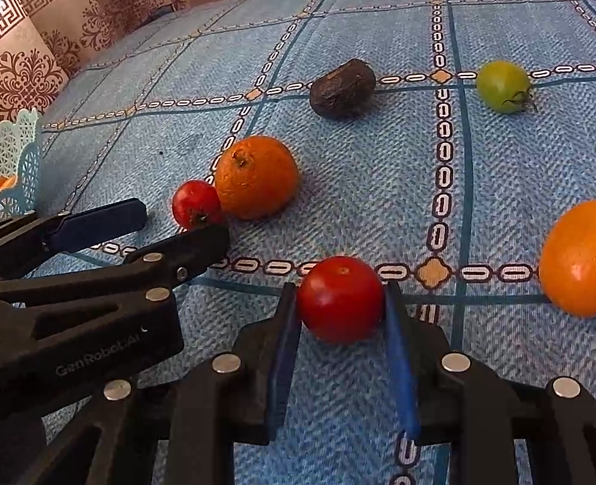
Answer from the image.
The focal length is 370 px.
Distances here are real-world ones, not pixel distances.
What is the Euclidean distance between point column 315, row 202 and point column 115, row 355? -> ~110mm
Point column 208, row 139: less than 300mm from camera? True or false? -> true
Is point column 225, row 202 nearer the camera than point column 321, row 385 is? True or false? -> false
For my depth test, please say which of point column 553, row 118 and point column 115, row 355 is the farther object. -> point column 553, row 118
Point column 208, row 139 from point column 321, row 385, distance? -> ~167mm
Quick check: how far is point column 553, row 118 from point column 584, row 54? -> ~73mm
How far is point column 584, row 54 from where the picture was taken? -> ~156mm
